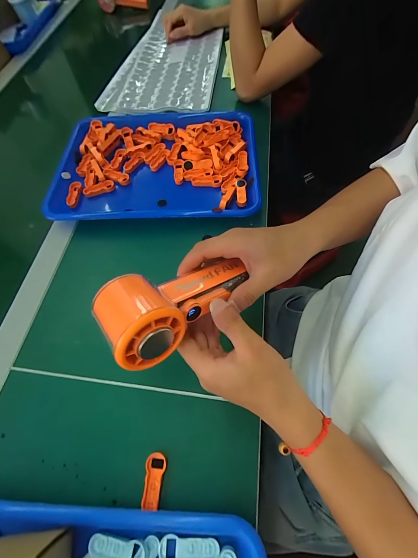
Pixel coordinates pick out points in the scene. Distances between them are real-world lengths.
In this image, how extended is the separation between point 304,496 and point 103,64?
4.302 ft

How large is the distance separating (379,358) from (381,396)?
1.25 inches

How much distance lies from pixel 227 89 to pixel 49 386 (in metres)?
0.655

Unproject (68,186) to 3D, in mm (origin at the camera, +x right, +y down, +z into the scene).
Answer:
(-233, -153, 429)

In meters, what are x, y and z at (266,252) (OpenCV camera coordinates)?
(0.054, -0.025, 0.240)

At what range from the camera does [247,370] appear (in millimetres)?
202

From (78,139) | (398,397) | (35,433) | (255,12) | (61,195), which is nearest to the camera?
(398,397)

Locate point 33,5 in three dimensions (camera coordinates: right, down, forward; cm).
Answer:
(-44.8, -69.8, 66.1)

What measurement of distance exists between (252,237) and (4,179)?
0.954 meters

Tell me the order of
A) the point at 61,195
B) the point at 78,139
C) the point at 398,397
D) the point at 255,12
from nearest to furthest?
the point at 398,397 → the point at 61,195 → the point at 78,139 → the point at 255,12

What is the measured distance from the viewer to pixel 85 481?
0.840 ft

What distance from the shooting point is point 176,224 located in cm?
38.3

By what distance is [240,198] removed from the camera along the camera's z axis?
1.314ft

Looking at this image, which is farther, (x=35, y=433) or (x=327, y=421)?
(x=35, y=433)

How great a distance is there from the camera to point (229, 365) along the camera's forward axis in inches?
8.17

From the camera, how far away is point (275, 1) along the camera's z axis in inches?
26.83

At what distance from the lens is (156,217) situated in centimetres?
38.1

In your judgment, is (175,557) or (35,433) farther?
(35,433)

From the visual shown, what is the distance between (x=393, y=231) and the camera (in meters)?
0.228

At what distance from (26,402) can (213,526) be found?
0.235 m

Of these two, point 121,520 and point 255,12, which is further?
point 255,12

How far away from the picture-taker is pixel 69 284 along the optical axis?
0.353 m

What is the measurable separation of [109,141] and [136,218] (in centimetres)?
18.5
